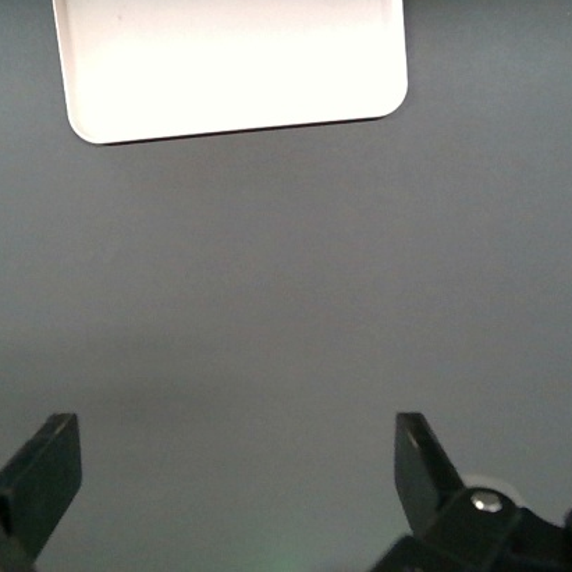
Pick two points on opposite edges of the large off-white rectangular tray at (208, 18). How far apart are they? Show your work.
Physical span ≈ 37.5 cm
Edge pixels: (58, 25), (401, 2)
Apparent span = √((401 - 58)² + (25 - 2)²) = 344 px
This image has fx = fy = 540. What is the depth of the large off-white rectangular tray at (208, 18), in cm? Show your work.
Depth = focal length × physical span / apparent span = 540 × 37.5 / 344 = 58.9 cm
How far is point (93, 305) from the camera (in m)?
0.636
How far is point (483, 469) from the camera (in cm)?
66.2
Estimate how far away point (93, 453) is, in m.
0.664
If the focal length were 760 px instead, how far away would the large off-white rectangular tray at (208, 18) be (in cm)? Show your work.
Depth = focal length × physical span / apparent span = 760 × 37.5 / 344 = 82.8 cm
